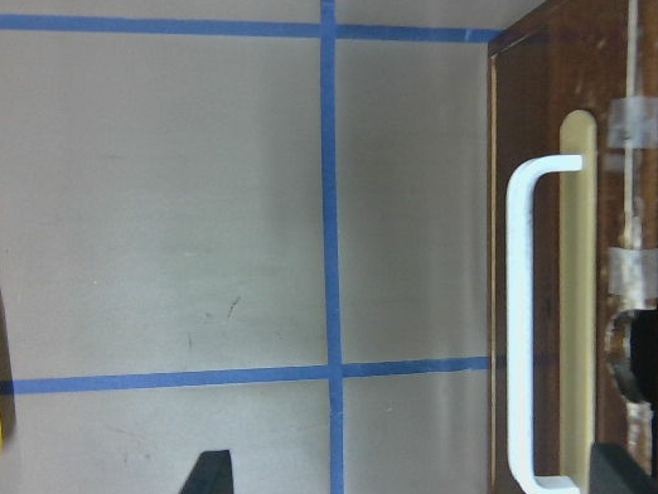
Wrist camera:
the surface at (567,164) z distance from camera = 26.3 cm
depth to the surface at (193,451) = 41.9 cm
the surface at (373,463) depth from viewpoint = 42.8 cm
depth of the surface at (648,488) = 11.3 cm
